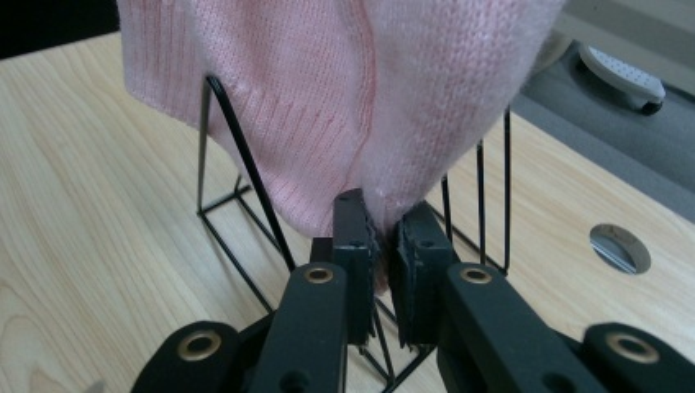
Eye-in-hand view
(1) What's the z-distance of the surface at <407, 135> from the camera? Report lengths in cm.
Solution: 8.2 centimeters.
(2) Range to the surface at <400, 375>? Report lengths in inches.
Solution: 8.9 inches.
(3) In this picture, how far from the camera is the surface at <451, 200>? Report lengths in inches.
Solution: 12.5 inches.
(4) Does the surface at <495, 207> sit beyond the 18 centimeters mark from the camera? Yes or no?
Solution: Yes.
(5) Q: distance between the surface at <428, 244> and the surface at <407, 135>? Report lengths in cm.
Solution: 2.5 centimeters.
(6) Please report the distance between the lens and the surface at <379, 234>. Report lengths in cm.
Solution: 9.5 centimeters.
